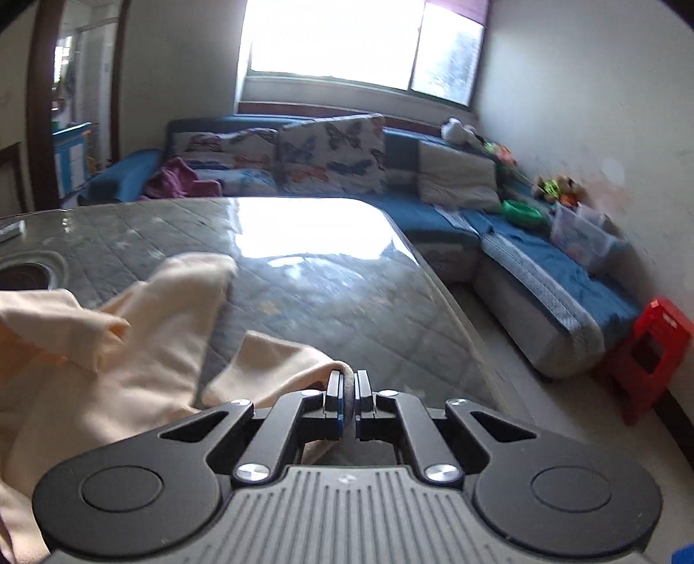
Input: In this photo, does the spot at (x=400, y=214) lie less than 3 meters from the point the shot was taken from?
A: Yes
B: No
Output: A
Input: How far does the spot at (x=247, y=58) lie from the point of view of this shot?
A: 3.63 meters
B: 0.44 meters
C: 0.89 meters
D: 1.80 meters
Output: D
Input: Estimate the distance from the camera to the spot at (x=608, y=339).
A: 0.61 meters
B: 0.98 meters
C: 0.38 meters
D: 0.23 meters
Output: B
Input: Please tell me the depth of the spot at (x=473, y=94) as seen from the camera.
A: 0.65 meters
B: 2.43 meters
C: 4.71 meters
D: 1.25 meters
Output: B
